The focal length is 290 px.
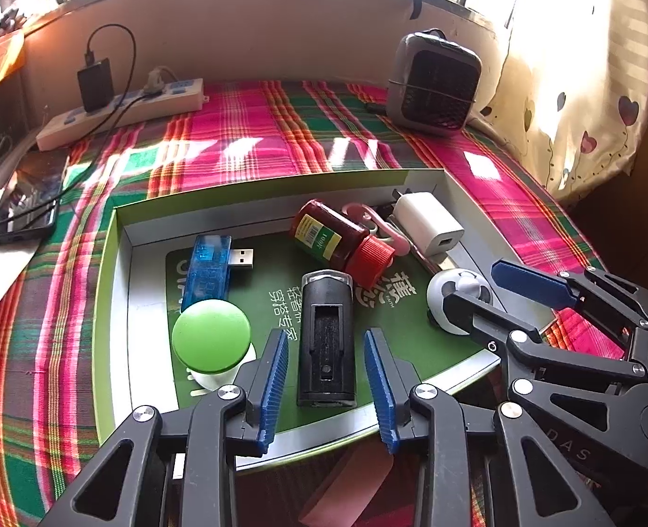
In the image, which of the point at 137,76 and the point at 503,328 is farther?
the point at 137,76

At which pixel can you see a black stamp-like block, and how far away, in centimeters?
(327, 356), 12.1 centimeters

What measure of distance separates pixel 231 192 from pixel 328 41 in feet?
1.29

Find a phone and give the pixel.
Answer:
(38, 180)

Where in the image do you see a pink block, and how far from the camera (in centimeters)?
(348, 492), 8.6 centimeters

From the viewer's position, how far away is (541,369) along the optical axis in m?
0.08

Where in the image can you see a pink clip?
(372, 220)

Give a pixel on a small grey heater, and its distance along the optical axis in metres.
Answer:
(433, 80), 0.285 metres

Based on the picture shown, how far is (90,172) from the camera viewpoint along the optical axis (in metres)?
0.21

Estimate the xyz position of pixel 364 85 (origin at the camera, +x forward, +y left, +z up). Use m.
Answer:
(0.447, -0.072, 0.320)

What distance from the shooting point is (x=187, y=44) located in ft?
1.05

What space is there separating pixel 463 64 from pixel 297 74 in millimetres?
275

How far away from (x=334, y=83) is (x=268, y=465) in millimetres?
516

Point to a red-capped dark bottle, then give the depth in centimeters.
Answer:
[339, 239], 15.5 centimeters

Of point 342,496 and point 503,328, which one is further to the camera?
point 503,328

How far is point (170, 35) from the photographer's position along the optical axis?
29.8cm

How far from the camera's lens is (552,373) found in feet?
0.26

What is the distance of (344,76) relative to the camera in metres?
0.44

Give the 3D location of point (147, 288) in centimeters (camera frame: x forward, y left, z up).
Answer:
(14.8, 10.4, -1.5)

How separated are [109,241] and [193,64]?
39.2 cm

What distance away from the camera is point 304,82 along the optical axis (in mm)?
410

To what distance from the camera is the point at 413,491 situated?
0.10m

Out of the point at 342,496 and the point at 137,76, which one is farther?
the point at 137,76
